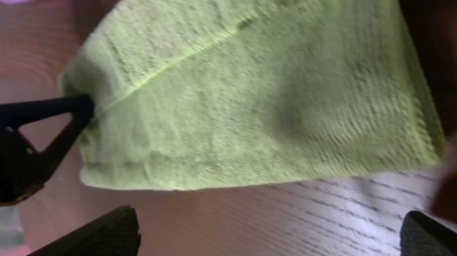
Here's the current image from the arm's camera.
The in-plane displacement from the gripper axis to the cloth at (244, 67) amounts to 0.4in left and 1.5in up.
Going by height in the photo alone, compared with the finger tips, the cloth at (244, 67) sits higher.
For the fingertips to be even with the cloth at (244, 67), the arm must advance 2.3in.
